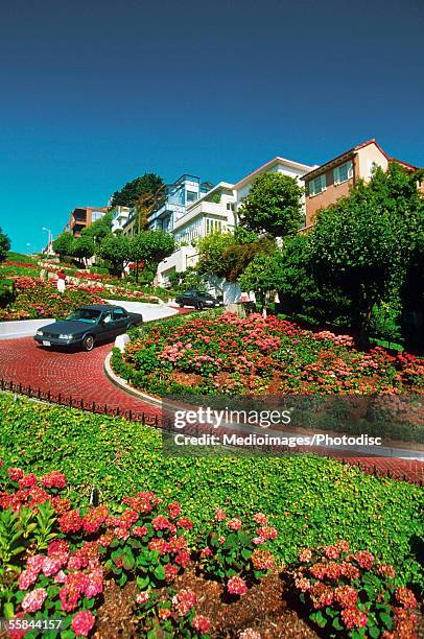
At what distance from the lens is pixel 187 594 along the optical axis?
3193 millimetres

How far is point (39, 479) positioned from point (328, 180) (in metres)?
32.5

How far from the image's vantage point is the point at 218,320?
1625cm

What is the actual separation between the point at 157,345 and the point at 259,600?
9330mm

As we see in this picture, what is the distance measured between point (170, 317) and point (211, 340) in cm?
669

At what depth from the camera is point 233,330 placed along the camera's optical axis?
14.4 meters

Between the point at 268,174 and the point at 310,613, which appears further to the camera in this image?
the point at 268,174

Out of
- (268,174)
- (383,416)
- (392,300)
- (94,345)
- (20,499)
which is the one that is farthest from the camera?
(268,174)

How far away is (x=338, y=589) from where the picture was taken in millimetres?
3260

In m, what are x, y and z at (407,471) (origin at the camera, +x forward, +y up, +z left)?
(6.72, -2.77, -3.56)

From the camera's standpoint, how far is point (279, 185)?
36500 mm

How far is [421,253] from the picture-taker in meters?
15.4

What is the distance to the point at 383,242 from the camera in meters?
14.6

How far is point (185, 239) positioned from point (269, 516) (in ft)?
160

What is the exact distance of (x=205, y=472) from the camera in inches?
182

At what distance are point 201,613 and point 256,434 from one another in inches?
162

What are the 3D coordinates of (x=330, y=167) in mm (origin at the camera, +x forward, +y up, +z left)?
(30750, 12650, -9868)

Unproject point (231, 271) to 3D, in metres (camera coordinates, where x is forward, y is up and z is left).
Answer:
(31.20, 4.01, -1.63)

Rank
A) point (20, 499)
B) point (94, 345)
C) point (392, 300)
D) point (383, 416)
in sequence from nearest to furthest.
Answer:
point (20, 499) < point (383, 416) < point (94, 345) < point (392, 300)

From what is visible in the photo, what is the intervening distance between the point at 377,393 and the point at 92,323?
10447 mm

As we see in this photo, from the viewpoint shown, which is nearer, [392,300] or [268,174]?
[392,300]

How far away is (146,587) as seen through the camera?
3.58 meters

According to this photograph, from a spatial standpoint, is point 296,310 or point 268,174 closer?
point 296,310
